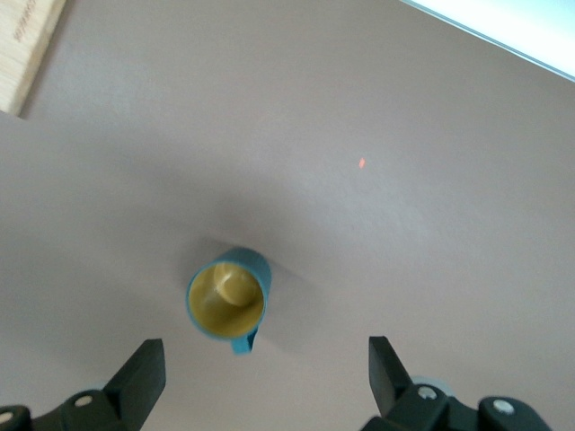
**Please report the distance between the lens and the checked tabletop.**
no checked tabletop in this image

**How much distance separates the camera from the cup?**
17.1 inches

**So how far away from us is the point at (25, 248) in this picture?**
17.8 inches

